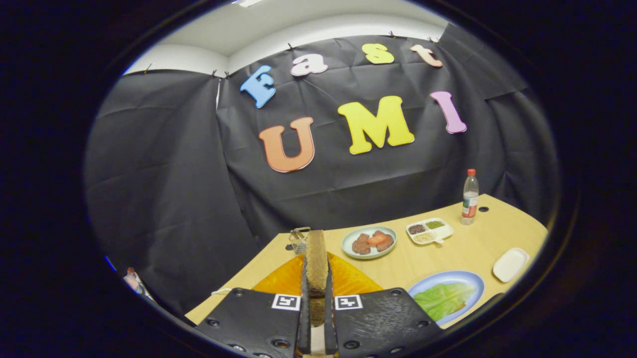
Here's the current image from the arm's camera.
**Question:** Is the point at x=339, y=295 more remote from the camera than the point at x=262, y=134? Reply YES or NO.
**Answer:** NO.

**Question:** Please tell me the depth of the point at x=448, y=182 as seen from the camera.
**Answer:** About 28.8 inches.

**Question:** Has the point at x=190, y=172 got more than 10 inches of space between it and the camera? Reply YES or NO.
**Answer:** YES.

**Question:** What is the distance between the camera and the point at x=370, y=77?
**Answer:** About 28.3 inches.

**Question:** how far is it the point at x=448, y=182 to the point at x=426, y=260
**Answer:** About 25.2 inches.

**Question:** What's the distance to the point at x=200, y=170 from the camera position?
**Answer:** About 25.7 inches.

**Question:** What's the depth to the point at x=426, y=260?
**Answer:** About 13.3 inches.

